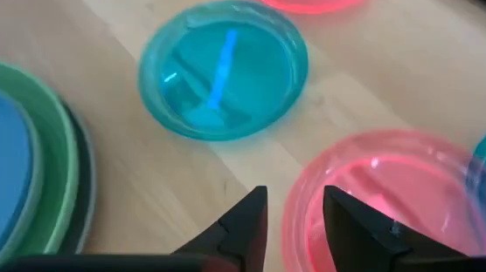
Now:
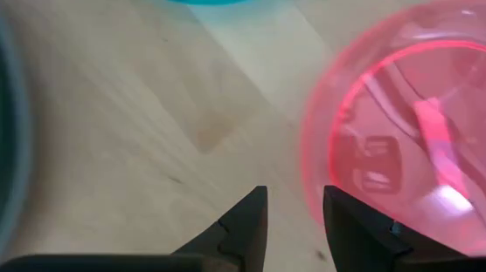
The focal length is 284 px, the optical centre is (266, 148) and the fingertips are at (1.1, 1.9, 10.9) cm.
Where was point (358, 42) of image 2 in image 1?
[318, 158]
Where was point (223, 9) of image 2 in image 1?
[229, 144]
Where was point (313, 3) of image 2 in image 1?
[289, 138]
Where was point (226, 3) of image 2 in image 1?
[230, 139]
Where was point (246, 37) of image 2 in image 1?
[244, 161]
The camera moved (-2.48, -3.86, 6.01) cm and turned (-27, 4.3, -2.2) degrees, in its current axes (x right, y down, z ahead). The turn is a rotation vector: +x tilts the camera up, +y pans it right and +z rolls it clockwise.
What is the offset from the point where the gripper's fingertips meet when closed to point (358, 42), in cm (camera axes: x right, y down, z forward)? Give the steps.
Same point in image 1: (318, 158)
Lens distortion: small
With the camera's turn undone = (318, 158) rotated by (27, -4.3, 2.2) degrees = (302, 18)
Parallax in x = 302 − 358 = -56 px
Pixels from centre = 302 − 266 = 36 px
Depth = (focal length × move right − pixels from centre × move ahead) ÷ parallax = (284 × (-2.48) − 36 × 6.01) ÷ (-56) = (-704.32 − 216.36) ÷ (-56) = -920.68 ÷ (-56) = 16.4 cm
Right of the camera = (x − centre x) × depth ÷ focal length = (358 − 266) × 16.4 ÷ 284 = 5.3 cm
Down from the camera = (y − centre y) × depth ÷ focal length = (42 − 148) × 16.4 ÷ 284 = -6.1 cm
From the fingertips = (right, down, depth) − fingertips = (5.3, -6.1, 16.4) − (1.1, 1.9, 10.9) = (4.2, -8.0, 5.5) cm
Would closing now pinch that exact spot? no
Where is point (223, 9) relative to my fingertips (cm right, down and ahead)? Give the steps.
Same point in image 1: (229, 144)
Lens distortion: small
With the camera's turn undone = (229, 144) rotated by (27, -4.3, 2.2) degrees = (203, -5)
Parallax in x = 203 − 223 = -20 px
Pixels from centre = 203 − 266 = -63 px
Depth = (focal length × move right − pixels from centre × move ahead) ÷ parallax = (284 × (-2.48) − (-63) × 6.01) ÷ (-20) = (-704.32 − (-378.63)) ÷ (-20) = -325.69 ÷ (-20) = 16.3 cm
Right of the camera = (x − centre x) × depth ÷ focal length = (223 − 266) × 16.3 ÷ 284 = -2.5 cm
Down from the camera = (y − centre y) × depth ÷ focal length = (9 − 148) × 16.3 ÷ 284 = -8.0 cm
From the fingertips = (right, down, depth) − fingertips = (-2.5, -8.0, 16.3) − (1.1, 1.9, 10.9) = (-3.6, -9.9, 5.4) cm
Would closing now pinch that exact spot? no
